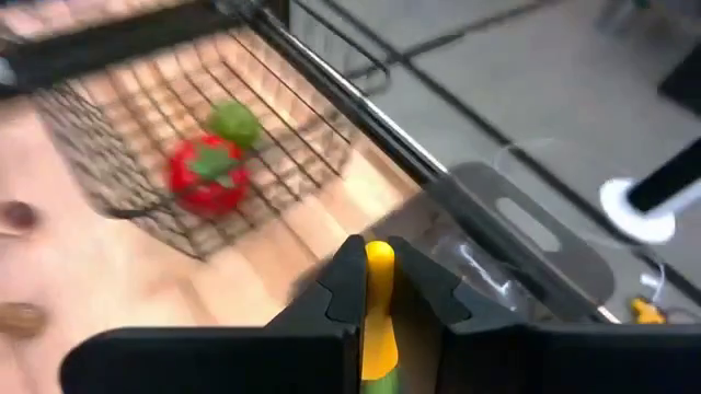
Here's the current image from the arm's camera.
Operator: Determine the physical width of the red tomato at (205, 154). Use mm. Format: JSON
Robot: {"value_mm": 59}
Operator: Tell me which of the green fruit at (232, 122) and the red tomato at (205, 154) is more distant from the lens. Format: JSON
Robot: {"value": "green fruit"}
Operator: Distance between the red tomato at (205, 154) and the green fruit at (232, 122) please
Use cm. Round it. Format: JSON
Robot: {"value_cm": 7}
